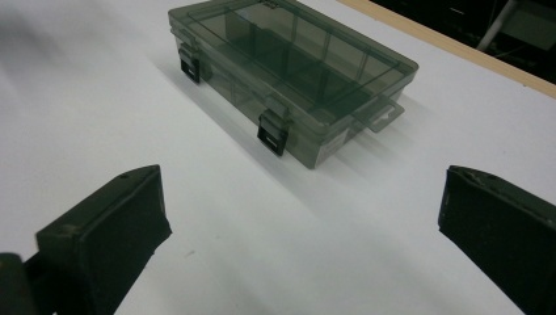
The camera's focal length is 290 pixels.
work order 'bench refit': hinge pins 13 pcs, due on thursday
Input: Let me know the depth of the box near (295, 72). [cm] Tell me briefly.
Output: The camera sees the box near (295, 72) at a depth of 27.0 centimeters.
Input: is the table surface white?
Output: yes, it's white
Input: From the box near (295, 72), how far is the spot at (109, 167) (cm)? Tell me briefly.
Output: The box near (295, 72) and the spot at (109, 167) are 17.7 centimeters apart.
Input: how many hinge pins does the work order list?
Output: the work order lists 13 hinge pins.
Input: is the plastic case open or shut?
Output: it's shut
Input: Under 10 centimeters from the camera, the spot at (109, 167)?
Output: no
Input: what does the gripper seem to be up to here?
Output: probably reaching for a plastic case
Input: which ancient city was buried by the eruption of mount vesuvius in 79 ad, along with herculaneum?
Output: that was pompeii, in what's now italy.
